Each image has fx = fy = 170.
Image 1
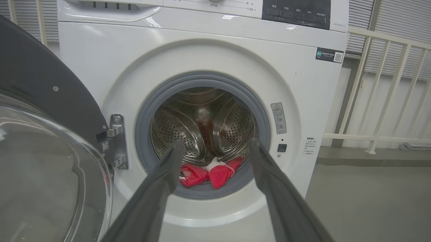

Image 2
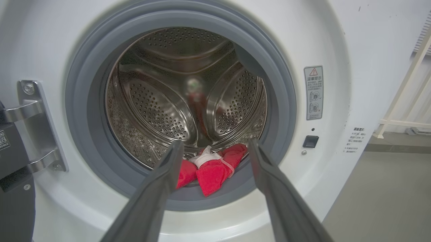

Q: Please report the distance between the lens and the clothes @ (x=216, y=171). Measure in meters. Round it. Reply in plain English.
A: Roughly 0.34 meters from the viewpoint.
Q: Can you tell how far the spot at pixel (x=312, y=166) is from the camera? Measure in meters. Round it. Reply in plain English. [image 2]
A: The camera is 0.30 meters from the spot at pixel (x=312, y=166).
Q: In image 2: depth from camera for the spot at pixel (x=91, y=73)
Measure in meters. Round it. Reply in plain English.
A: It's 0.20 meters away.
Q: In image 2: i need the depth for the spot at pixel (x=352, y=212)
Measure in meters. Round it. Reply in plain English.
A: Close to 0.73 meters.
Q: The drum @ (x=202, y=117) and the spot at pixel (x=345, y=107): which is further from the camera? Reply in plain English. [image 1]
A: the spot at pixel (x=345, y=107)
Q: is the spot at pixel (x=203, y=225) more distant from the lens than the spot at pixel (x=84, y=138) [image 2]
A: yep
